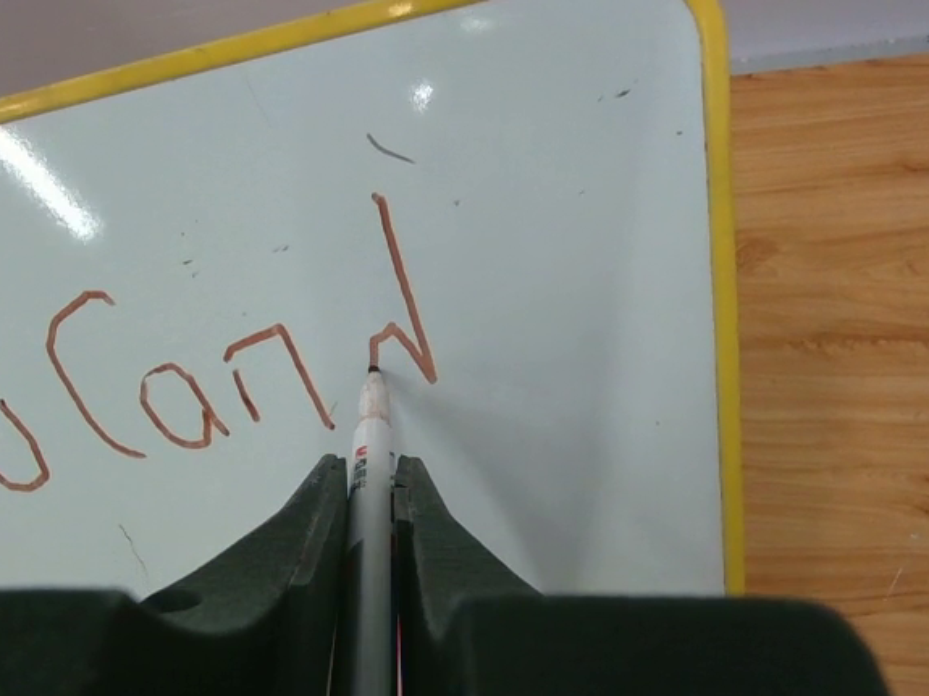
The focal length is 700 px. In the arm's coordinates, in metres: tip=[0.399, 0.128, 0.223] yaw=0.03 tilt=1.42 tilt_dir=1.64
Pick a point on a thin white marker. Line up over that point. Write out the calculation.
Thin white marker: at (370, 461)
Where the gripper would land: (500, 650)
Error right in the picture ~ 0.001 m
Error up in the picture ~ -0.001 m
Picture right, in the arm's axes = (cos(yaw), sin(yaw)) = (cos(0.03), sin(0.03)) = (1.000, 0.030)
Picture up, in the arm's axes = (-sin(yaw), cos(yaw)) = (-0.030, 1.000)
Move = error right * picture right + error up * picture up = 0.001 * (1.000, 0.030) + (-0.001) * (-0.030, 1.000) = (0.001, -0.001) m
New position = tip + move = (0.399, 0.128) + (0.001, -0.001) = (0.400, 0.127) m
Length of the move = sqrt(0.001**2 + (-0.001)**2) = 0.001 m
Already lined up (within 0.02 m)? 0.001 < 0.02, so yes
